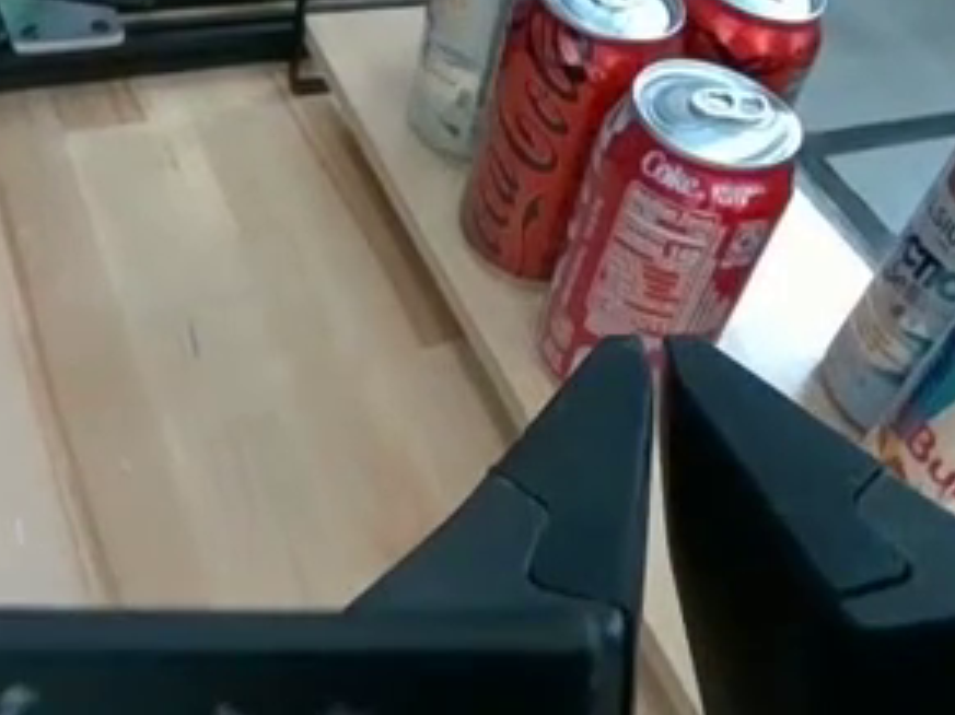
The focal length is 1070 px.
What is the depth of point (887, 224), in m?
2.009
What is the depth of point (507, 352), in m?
0.411
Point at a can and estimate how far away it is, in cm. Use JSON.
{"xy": [690, 178], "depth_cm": 33.2}
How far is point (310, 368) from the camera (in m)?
0.434
